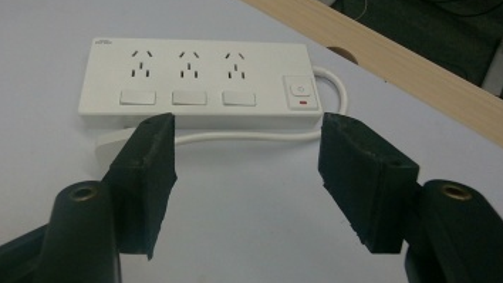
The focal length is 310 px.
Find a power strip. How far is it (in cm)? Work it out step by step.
Pixel: (229, 86)
Opposite edges: (84, 80), (315, 88)
Apparent size = sqrt((315 - 84)^2 + (88 - 80)^2) = 231 px
Physical size: about 21.1 cm
Distance = focal length * physical size / apparent size = 310 * 21.1 / 231 = 28.3 cm
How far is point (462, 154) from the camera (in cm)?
30.1
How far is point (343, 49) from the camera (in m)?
0.393
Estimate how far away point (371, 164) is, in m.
0.074
